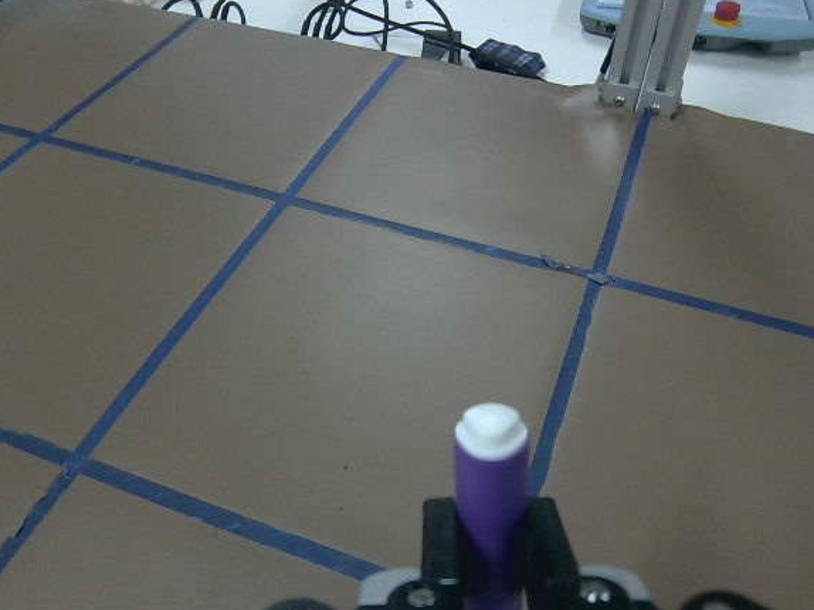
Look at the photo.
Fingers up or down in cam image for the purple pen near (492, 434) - up
